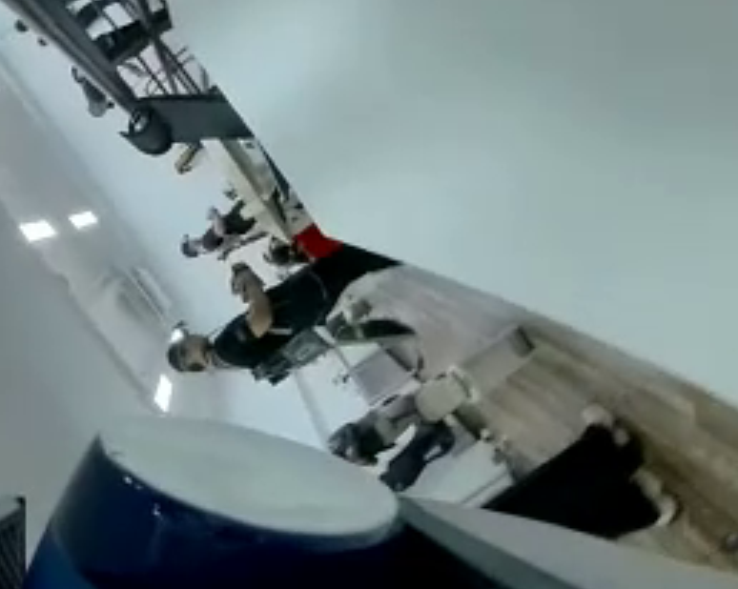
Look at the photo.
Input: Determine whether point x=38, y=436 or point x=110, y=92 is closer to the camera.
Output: point x=110, y=92
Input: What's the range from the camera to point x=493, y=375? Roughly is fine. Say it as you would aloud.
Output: two hundred twenty-five centimetres
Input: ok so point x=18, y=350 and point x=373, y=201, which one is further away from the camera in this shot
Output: point x=18, y=350
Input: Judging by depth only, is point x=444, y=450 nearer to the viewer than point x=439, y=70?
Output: no
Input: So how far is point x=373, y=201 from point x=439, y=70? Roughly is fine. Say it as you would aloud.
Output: thirty centimetres
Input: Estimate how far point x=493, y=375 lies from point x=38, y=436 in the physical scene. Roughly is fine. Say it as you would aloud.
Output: two hundred ninety-six centimetres
